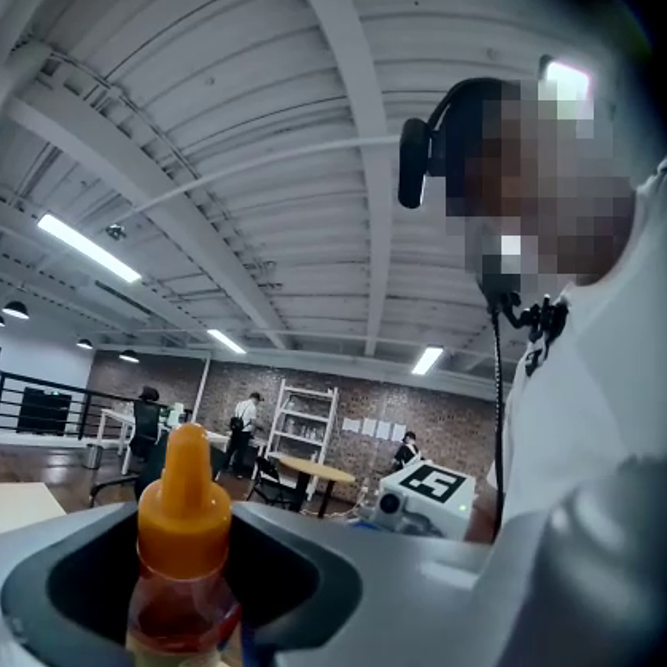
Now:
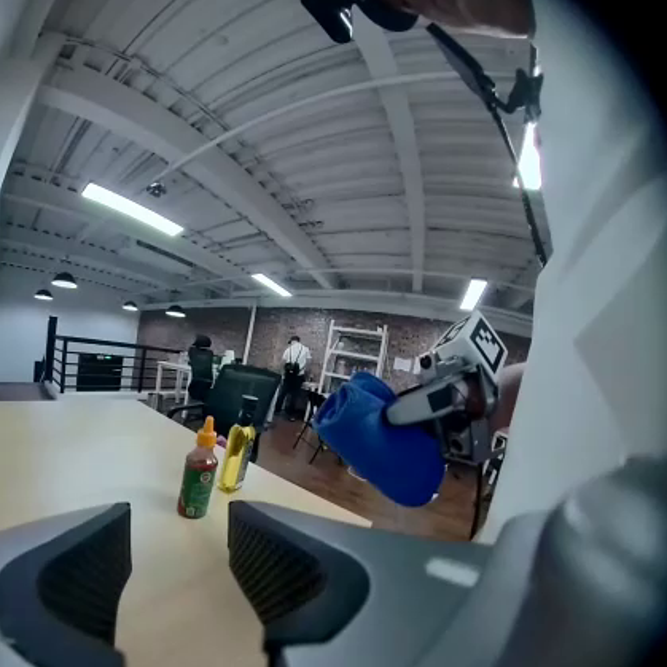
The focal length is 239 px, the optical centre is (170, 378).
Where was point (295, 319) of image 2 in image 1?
[247, 375]
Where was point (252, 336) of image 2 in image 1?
[204, 388]
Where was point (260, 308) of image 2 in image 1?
[214, 361]
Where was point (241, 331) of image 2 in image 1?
[193, 383]
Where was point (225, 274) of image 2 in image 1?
[181, 325]
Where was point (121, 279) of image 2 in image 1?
[79, 316]
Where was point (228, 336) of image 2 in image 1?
[180, 386]
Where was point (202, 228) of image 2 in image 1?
[163, 278]
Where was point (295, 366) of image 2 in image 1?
[240, 422]
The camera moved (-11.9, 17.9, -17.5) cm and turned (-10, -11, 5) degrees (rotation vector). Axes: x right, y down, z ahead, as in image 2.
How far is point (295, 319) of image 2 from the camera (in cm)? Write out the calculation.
In image 1: (247, 375)
Lens distortion: too large to triangulate
Depth by eye ~ 457.3 cm
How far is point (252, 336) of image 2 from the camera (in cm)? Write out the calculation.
In image 1: (204, 388)
Lens distortion: small
Corrected for the turn = (204, 388) rotated by (10, 11, -5) degrees = (252, 340)
Parallax in y = 340 - 336 = 4 px, too small to triangulate
Depth by eye ~ 518.9 cm
